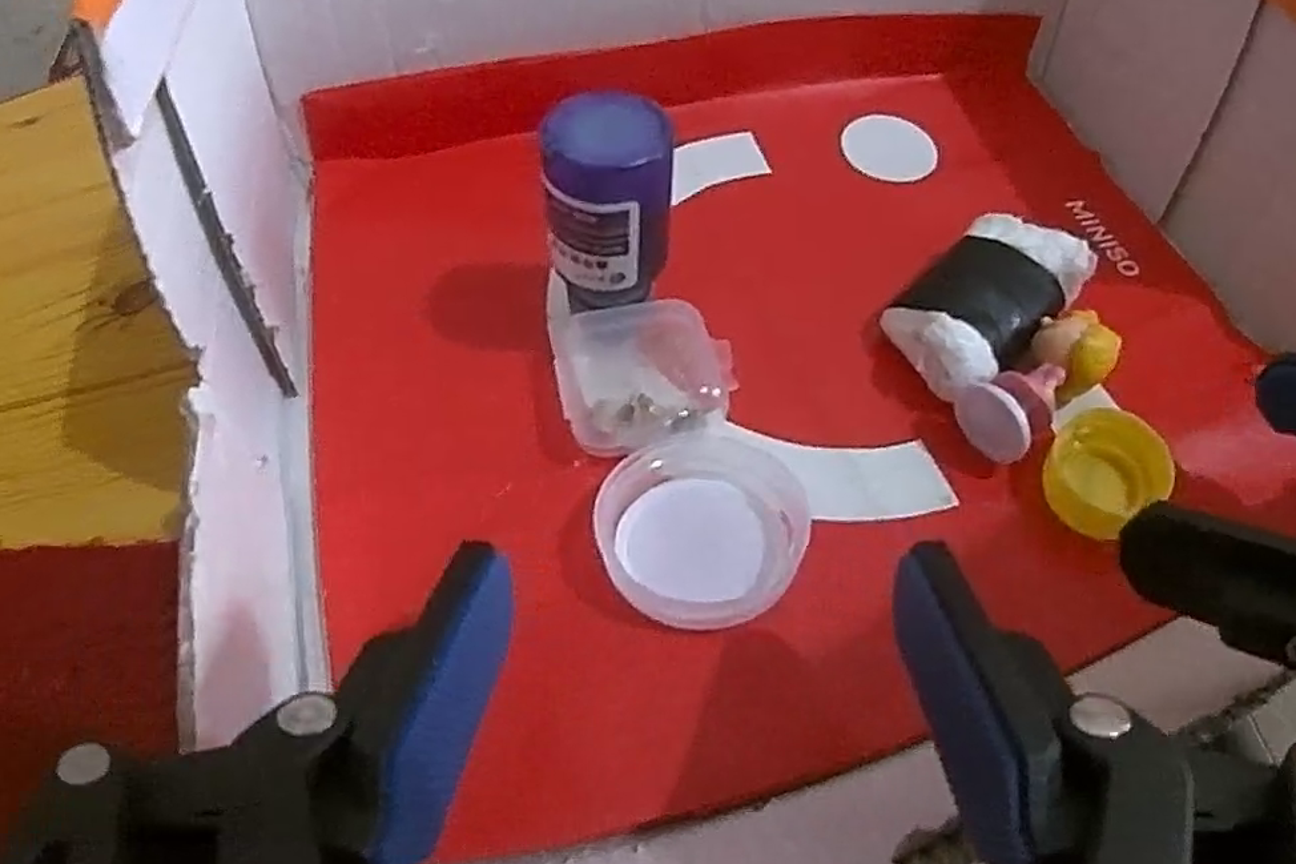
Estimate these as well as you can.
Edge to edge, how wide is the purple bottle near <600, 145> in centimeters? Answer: 2.5cm
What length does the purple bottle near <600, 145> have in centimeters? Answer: 4.6cm
